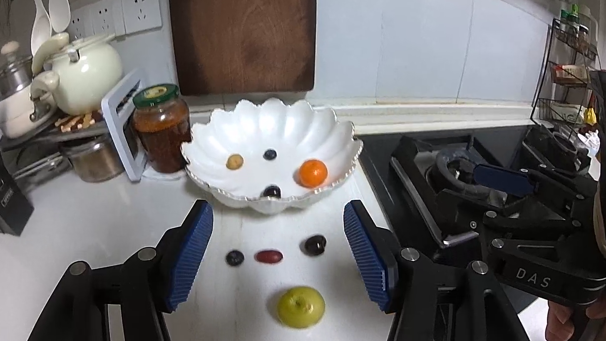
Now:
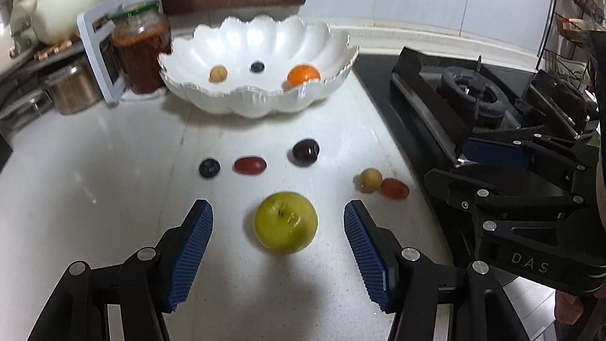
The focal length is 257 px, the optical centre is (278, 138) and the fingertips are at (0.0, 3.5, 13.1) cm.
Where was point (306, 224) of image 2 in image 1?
[317, 311]
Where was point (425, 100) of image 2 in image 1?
[418, 190]
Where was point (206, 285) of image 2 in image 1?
out of view
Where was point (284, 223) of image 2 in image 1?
[301, 310]
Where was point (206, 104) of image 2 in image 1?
[227, 201]
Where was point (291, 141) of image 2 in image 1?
[302, 235]
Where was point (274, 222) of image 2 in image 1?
[293, 310]
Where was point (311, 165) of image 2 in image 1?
[320, 256]
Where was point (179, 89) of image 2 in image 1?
[202, 184]
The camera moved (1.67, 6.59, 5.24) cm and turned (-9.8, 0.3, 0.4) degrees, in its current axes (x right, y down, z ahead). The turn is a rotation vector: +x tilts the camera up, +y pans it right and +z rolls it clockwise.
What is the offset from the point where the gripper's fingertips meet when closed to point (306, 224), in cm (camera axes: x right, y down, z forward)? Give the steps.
Match in image 1: (317, 311)
Lens distortion: too large to triangulate
Depth ~ 17.4 cm
Right of the camera ~ 2.0 cm
Down from the camera ~ 6.1 cm
From the fingertips = (right, down, depth) - fingertips = (2.0, 6.1, 17.4) - (0.0, 3.5, 13.1) = (2.0, 2.6, 4.3) cm
Between the fingers? no
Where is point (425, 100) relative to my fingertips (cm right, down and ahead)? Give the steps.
Match in image 1: (418, 190)
Lens distortion: too large to triangulate
Depth ~ 29.4 cm
Right of the camera ~ 19.3 cm
Down from the camera ~ -4.9 cm
From the fingertips = (right, down, depth) - fingertips = (19.3, -4.9, 29.4) - (0.0, 3.5, 13.1) = (19.3, -8.4, 16.3) cm
Between the fingers? no
